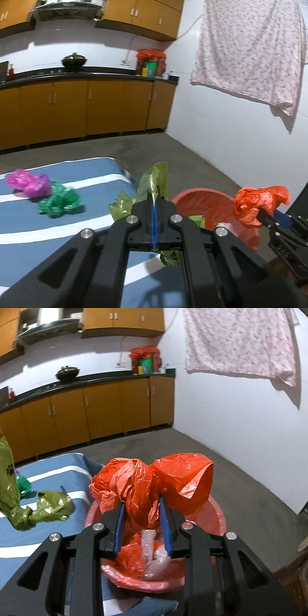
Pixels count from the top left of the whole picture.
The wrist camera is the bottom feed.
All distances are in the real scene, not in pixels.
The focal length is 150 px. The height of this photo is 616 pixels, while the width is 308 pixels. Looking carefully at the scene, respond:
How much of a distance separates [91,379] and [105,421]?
76.3 cm

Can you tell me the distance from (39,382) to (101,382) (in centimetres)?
102.8

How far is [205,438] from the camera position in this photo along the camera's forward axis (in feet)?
5.248

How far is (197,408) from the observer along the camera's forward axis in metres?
1.568

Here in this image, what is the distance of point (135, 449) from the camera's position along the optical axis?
5.190ft

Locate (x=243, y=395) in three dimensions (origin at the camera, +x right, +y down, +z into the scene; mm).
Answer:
(781, -564, 985)

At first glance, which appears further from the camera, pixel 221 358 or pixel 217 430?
pixel 217 430

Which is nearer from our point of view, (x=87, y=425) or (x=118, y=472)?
(x=118, y=472)

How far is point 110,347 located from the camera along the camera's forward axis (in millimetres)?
1584

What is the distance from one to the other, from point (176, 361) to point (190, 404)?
629mm

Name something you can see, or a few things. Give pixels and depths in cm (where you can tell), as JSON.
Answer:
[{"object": "yellow-green bag", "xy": [8, 488]}, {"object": "mat", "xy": [1, 540]}, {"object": "orange bag", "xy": [153, 483], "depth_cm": 10.7}, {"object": "red basin", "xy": [216, 516], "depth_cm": 27.3}]

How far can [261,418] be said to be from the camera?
909 mm

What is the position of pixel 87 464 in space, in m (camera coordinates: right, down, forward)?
(-0.270, 0.010, 0.557)

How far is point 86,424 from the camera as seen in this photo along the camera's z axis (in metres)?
1.510

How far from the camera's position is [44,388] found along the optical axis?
1.240m

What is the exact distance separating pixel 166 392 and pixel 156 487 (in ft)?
6.303

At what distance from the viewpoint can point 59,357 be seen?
4.246 ft

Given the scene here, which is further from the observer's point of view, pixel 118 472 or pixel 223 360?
pixel 223 360
